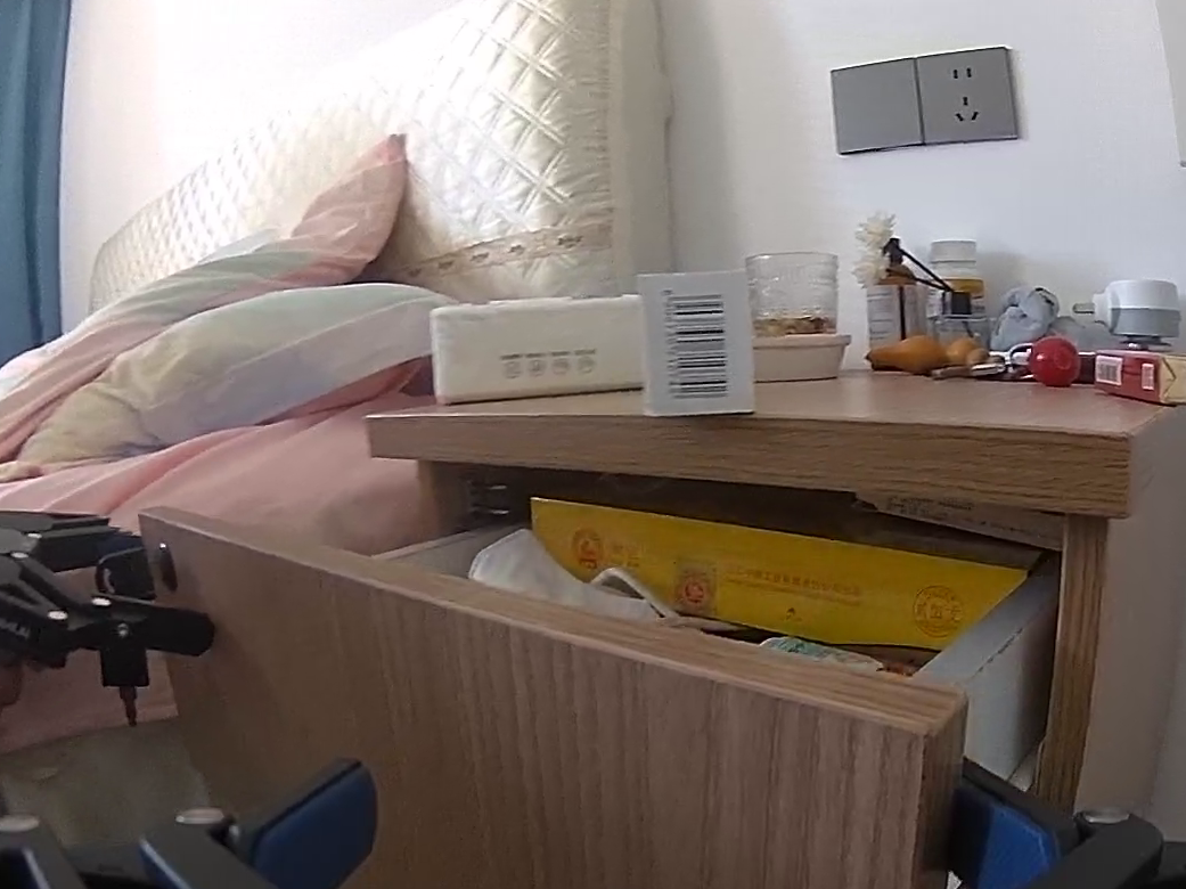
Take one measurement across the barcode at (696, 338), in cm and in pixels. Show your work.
Real size ≈ 3.7 cm
Opposite edges: (695, 296), (698, 398)
Size in the image = sqrt((698 - 695)^2 + (398 - 296)^2) = 102 px
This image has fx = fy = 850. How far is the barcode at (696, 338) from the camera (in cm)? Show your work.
Depth = focal length * real size / size in the image = 850 * 3.7 / 102 = 30.8 cm
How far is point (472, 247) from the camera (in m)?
0.830
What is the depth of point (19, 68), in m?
2.036
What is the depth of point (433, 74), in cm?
84.0
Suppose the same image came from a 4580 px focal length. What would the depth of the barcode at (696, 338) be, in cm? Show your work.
Depth = focal length * real size / size in the image = 4580 * 3.7 / 102 = 166.1 cm
